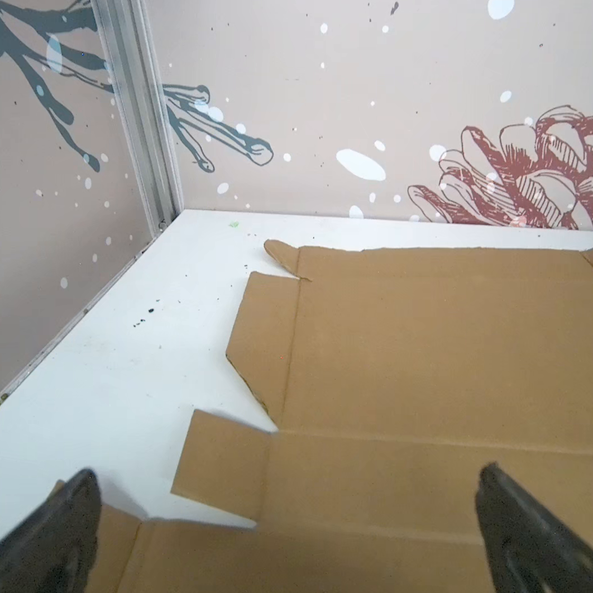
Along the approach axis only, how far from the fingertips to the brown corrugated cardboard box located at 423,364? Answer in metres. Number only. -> 0.15
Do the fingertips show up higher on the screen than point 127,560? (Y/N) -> Y.
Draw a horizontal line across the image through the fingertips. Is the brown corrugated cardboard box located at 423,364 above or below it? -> Above.
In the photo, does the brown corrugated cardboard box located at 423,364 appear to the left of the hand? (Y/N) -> N.
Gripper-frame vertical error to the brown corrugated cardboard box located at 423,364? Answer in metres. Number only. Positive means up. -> -0.09
